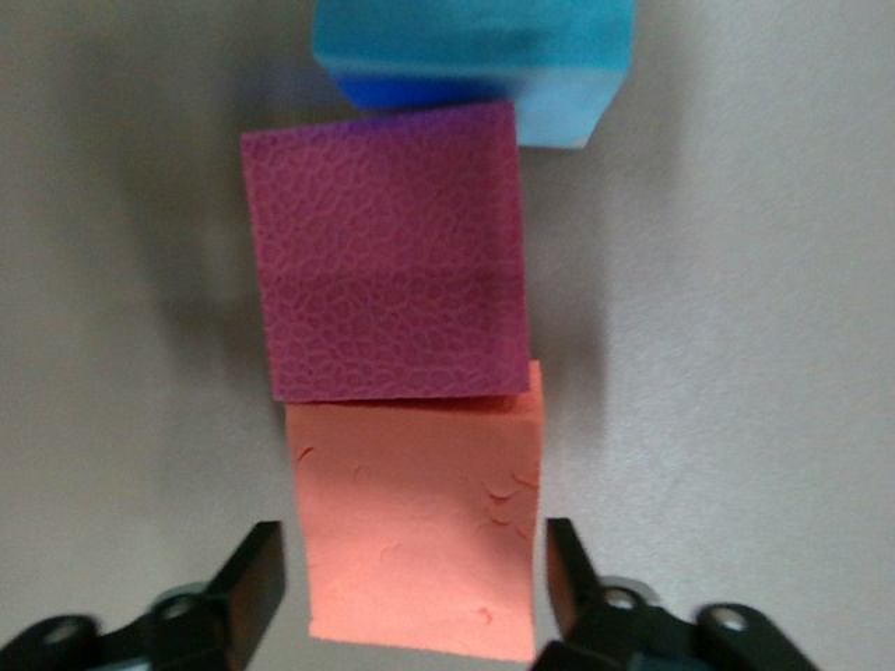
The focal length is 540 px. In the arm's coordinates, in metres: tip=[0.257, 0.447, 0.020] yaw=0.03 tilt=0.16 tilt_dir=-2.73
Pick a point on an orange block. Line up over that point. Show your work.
Orange block: pixel (416, 537)
Spot straight below the gripper: (415, 534)
Error right in the image ≈ 0.007 m
Error up in the image ≈ 0.017 m
Image right, in the arm's axes = (cos(yaw), sin(yaw)) = (cos(0.03), sin(0.03)) = (1.000, 0.030)
Image up, in the arm's axes = (-sin(yaw), cos(yaw)) = (-0.030, 1.000)
Move = error right * image right + error up * image up = 0.007 * (1.000, 0.030) + 0.017 * (-0.030, 1.000) = (0.006, 0.017) m
Target = tip + move = (0.257, 0.447) + (0.006, 0.017) = (0.263, 0.464) m
Distance to move = sqrt(0.006^2 + 0.017^2) = 0.018 m
Already lined up (within 0.02 m)? 0.018 < 0.02, so yes
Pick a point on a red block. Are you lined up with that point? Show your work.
Red block: pixel (382, 256)
Spot straight below the gripper: (415, 534)
Error right in the image ≈ 0.000 m
Error up in the image ≈ 0.085 m
Image right, in the arm's axes = (cos(yaw), sin(yaw)) = (cos(0.03), sin(0.03)) = (1.000, 0.030)
Image up, in the arm's axes = (-sin(yaw), cos(yaw)) = (-0.030, 1.000)
Move = error right * image right + error up * image up = 0.000 * (1.000, 0.030) + 0.085 * (-0.030, 1.000) = (-0.003, 0.085) m
Target = tip + move = (0.257, 0.447) + (-0.003, 0.085) = (0.254, 0.532) m
Distance to move = sqrt((-0.003)^2 + 0.085^2) = 0.085 m
Lined up (within 0.02 m)? 0.085 >= 0.02, so no
